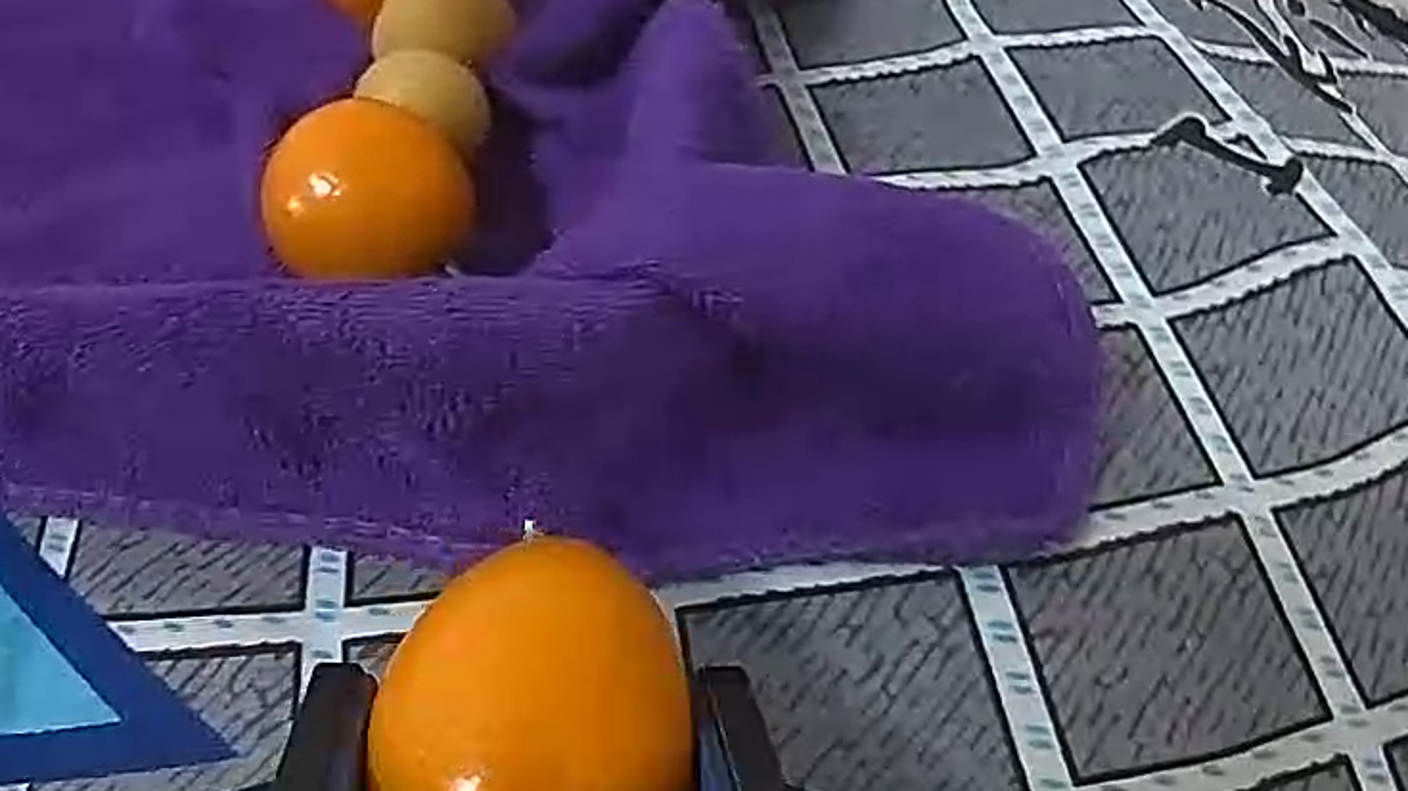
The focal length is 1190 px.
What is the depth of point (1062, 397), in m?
0.139
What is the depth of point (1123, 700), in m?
0.127
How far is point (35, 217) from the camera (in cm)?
21.5
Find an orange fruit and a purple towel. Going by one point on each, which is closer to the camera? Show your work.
Orange fruit: pixel (531, 732), depth: about 10.1 cm
Purple towel: pixel (163, 359), depth: about 14.4 cm
Compare the depths: 10.1 < 14.4
Closer: orange fruit
